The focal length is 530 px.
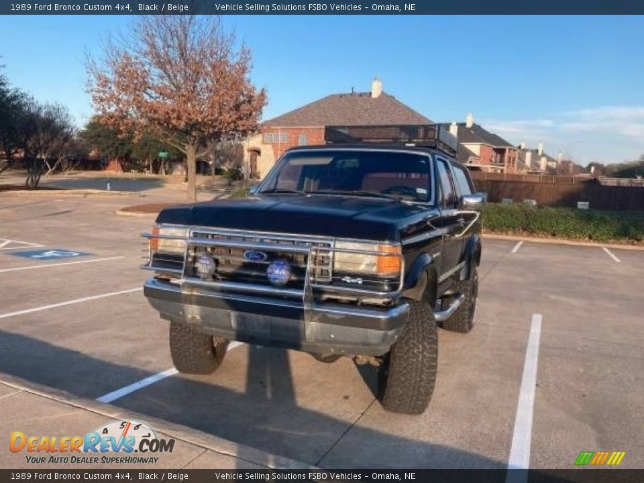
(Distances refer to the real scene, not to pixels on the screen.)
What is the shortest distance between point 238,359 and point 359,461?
6.66ft

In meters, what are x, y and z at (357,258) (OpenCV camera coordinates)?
(0.23, 0.11, 3.41)

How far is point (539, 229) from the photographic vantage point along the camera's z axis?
18375 millimetres

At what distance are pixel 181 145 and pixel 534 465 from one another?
20.1m

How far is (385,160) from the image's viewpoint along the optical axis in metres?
4.97

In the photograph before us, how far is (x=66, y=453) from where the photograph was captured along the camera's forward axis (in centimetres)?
301

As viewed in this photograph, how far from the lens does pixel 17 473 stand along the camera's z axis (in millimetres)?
2820

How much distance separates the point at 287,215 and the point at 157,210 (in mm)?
17724

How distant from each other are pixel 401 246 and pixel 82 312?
15.3ft

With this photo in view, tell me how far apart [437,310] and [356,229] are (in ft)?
6.28

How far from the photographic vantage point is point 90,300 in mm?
7121

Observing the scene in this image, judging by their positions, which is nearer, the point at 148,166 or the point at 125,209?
the point at 125,209

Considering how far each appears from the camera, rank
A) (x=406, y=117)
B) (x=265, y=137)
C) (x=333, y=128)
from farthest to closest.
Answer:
1. (x=265, y=137)
2. (x=406, y=117)
3. (x=333, y=128)

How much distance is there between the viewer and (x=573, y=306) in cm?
812

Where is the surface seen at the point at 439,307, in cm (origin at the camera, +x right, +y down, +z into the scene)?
(119, 67, 540)

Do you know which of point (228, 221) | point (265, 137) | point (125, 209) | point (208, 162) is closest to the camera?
point (228, 221)

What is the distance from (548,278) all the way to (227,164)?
58.3 meters

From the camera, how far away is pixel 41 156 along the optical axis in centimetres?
3247

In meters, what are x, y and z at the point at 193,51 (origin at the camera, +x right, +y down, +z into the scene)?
(-4.61, -6.80, 19.08)

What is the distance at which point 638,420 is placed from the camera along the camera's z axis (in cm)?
409

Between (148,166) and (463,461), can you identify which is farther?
(148,166)

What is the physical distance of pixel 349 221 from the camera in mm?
3443

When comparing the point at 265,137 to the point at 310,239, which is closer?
the point at 310,239
